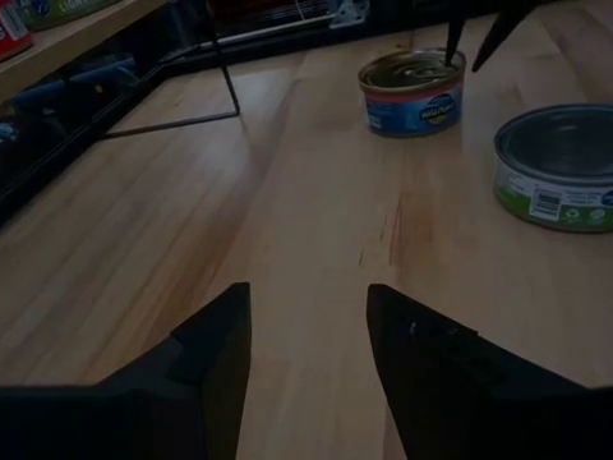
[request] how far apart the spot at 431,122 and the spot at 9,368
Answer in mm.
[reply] 339 mm or so.
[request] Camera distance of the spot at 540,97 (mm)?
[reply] About 345 mm from the camera.
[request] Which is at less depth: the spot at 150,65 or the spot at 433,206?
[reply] The spot at 433,206.
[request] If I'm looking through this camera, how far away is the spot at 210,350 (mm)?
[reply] Roughly 67 mm.
